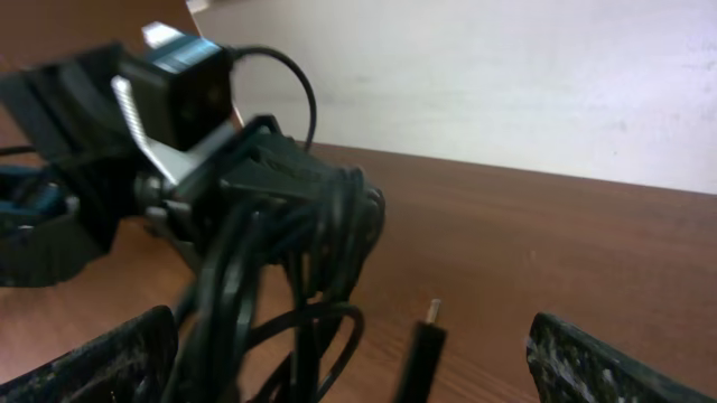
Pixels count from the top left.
Looking at the point at (503, 37) and the point at (36, 268), what sits nearer the lens is the point at (36, 268).
Relative to the camera, the point at (599, 187) sits at a depth of 57.1 cm.
From where the picture was taken, the point at (58, 140) is about 21.0 cm away.
